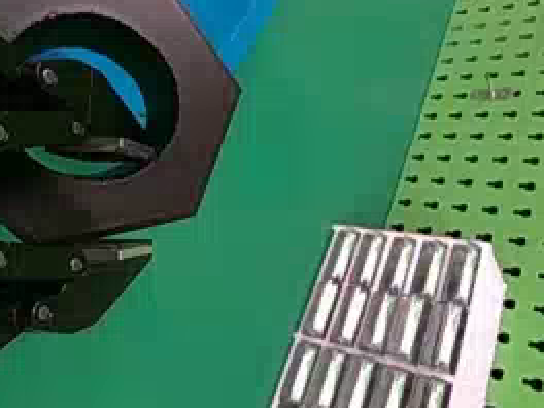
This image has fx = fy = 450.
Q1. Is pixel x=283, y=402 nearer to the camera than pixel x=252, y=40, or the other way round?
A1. pixel x=252, y=40

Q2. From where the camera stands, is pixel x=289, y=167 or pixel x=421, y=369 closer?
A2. pixel x=421, y=369

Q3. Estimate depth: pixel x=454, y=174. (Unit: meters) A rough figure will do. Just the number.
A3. 0.75

